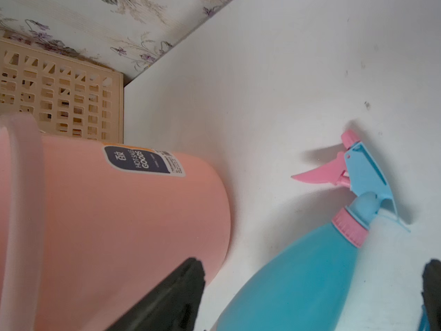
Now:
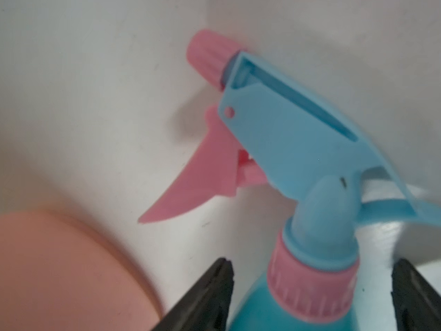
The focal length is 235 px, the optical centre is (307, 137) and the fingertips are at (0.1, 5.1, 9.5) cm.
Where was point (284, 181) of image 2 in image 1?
[356, 187]
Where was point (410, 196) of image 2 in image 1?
[397, 218]
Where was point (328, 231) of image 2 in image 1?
[363, 213]
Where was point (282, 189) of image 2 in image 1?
[353, 190]
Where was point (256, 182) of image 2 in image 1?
[345, 184]
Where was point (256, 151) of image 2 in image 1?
[351, 173]
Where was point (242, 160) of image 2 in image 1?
[342, 174]
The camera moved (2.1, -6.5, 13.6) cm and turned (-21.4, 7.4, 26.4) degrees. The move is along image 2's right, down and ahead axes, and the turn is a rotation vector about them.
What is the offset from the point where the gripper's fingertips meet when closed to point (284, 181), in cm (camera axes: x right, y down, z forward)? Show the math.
In image 1: (356, 187)
Lens distortion: small
With the camera's turn undone = (356, 187) rotated by (21.4, -7.4, -26.4) degrees = (323, 81)
Parallax in y = 81 - 181 = -100 px
Pixels from centre = 81 - 137 = -56 px
Depth = (focal length × move down - pixels from centre × move ahead) / parallax = (235 × (-6.5) - (-56) × 13.6) / (-100) = (-1527.5 - (-761.6)) / (-100) = -765.9 / (-100) = 7.7 cm
Right of the camera = (x - centre x) × depth / focal length = (284 - 307) × 7.7 / 235 = -0.8 cm
Down from the camera = (y - centre y) × depth / focal length = (181 - 137) × 7.7 / 235 = 1.4 cm
Offset = (right, down, depth) - fingertips = (-0.8, 1.4, 7.7) - (0.1, 5.1, 9.5) = (-0.9, -3.7, -1.8) cm
Between the fingers? no
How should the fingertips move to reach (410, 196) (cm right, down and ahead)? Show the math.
In image 1: (397, 218)
Lens distortion: small, but non-square pixels can throw off triangulation
Depth ≈ 8.3 cm
Right of the camera ≈ 3.6 cm
Down from the camera ≈ 1.9 cm
Offset = (right, down, depth) - fingertips = (3.6, 1.9, 8.3) - (0.1, 5.1, 9.5) = (3.5, -3.2, -1.2) cm
Between the fingers? no
